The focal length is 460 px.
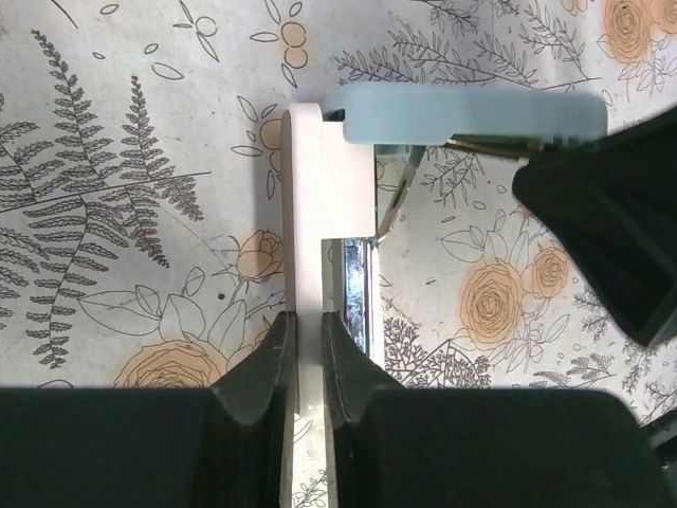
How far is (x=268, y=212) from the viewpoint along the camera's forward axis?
0.539 feet

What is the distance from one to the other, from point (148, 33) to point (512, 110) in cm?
12.2

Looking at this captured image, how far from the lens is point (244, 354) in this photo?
164 mm

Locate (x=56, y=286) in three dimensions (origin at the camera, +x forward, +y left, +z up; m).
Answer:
(0.135, 0.086, -0.010)

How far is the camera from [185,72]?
0.148 metres

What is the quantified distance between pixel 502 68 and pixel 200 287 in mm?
166

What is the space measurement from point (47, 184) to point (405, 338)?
0.473 feet

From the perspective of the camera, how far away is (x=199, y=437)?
1.22 inches

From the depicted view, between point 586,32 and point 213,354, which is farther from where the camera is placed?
point 586,32

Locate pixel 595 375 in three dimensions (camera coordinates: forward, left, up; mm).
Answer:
(259, -143, -68)

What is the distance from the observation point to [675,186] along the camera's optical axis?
0.405ft

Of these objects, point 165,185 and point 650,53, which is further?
point 650,53

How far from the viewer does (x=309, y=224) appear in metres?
0.141

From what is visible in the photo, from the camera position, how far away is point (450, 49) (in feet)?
0.646

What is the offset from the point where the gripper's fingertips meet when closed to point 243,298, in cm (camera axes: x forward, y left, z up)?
(1.3, 2.6, 0.4)

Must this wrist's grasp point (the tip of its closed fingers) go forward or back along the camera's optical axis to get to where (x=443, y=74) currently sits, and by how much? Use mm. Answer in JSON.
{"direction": "forward", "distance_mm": 47}

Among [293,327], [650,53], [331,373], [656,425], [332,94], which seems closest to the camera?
[331,373]

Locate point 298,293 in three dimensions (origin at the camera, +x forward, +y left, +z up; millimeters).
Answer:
(142, 13, -12)

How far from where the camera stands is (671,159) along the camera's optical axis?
12.3 centimetres

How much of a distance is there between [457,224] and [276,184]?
0.283ft

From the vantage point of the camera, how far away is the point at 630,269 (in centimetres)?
13.8

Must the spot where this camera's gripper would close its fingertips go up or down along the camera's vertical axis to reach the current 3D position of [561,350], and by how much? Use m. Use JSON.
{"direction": "down", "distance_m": 0.031}

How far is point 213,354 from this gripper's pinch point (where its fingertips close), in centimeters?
4.0

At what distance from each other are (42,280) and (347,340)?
0.310 ft

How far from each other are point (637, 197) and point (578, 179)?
0.020 m

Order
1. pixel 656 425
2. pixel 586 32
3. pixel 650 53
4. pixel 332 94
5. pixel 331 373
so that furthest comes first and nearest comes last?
pixel 656 425 → pixel 650 53 → pixel 586 32 → pixel 332 94 → pixel 331 373

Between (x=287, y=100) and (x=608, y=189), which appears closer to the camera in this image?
(x=608, y=189)
